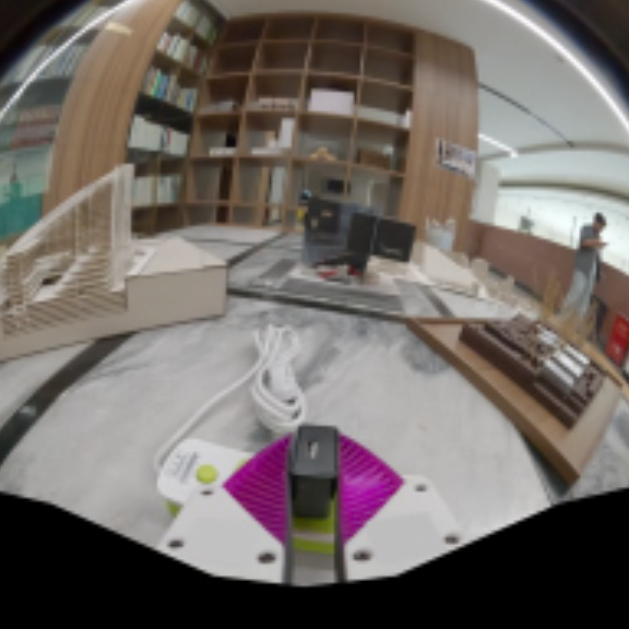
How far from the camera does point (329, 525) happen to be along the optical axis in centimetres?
14.0

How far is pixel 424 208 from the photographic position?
2.521m

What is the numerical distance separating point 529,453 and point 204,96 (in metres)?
3.694

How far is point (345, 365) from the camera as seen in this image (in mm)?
383

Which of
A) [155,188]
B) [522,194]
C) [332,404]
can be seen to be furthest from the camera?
[522,194]

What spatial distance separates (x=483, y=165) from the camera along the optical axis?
5766 millimetres

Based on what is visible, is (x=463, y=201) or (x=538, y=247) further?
(x=538, y=247)

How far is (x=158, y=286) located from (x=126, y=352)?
0.362ft

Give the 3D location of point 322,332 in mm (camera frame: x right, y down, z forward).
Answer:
(13, 29, 467)

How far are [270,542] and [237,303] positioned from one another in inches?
19.74

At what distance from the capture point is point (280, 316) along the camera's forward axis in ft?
1.649

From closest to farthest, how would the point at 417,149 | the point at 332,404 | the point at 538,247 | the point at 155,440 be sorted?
the point at 155,440 < the point at 332,404 < the point at 417,149 < the point at 538,247

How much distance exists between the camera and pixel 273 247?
1138 mm

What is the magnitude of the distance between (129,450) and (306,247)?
2.390 ft

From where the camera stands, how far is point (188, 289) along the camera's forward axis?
0.413m

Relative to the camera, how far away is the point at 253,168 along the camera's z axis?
3.161 meters

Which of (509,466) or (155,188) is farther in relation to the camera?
(155,188)

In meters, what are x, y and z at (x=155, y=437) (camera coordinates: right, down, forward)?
(-0.145, 0.111, 0.214)

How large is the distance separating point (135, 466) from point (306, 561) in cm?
15.5

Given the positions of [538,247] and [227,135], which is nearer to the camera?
[227,135]

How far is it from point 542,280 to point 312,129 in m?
5.339

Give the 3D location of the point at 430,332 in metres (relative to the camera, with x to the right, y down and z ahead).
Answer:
(0.205, 0.030, 0.476)

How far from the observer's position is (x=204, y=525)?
0.219 ft
